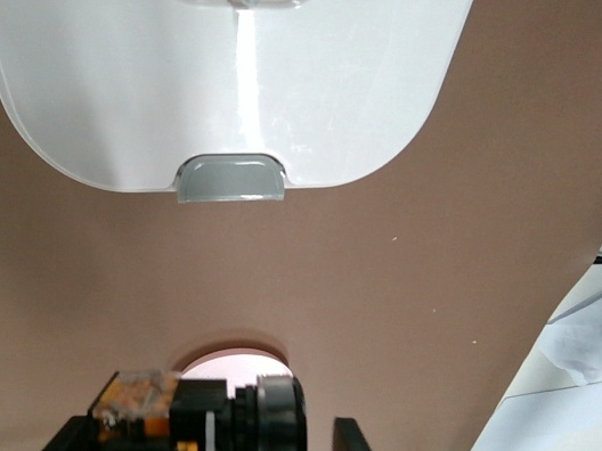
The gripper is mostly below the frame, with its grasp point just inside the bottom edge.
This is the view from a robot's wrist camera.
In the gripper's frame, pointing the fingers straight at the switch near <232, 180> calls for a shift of 0.5 centimetres right and 11.1 centimetres up.
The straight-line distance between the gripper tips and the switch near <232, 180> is 15.2 centimetres.
